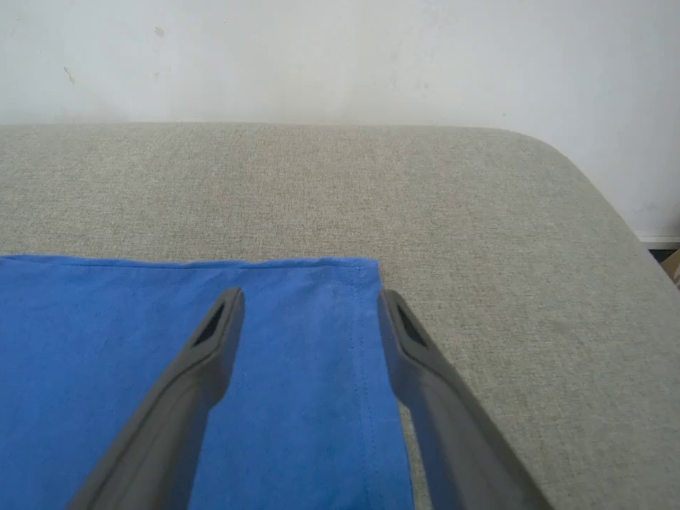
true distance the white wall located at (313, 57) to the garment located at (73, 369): 393 mm
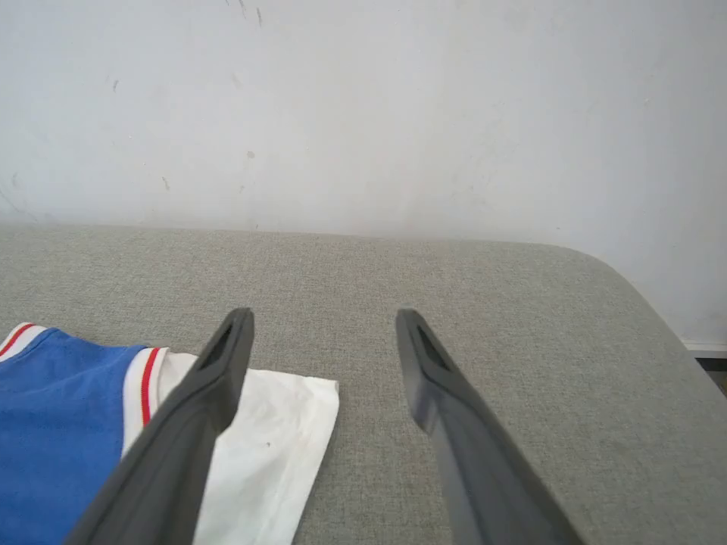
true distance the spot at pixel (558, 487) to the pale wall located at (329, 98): 417 mm
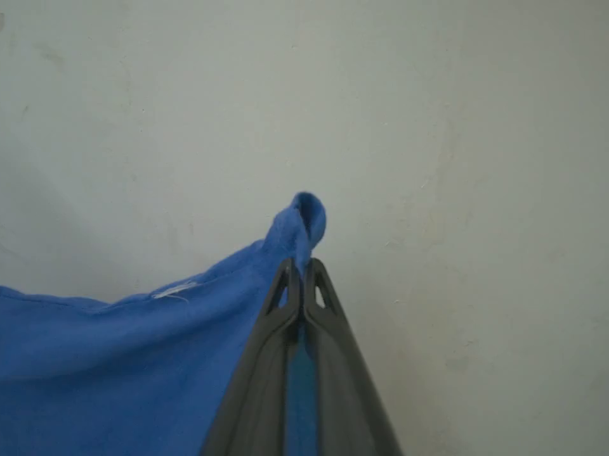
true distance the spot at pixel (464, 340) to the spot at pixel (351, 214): 175 mm
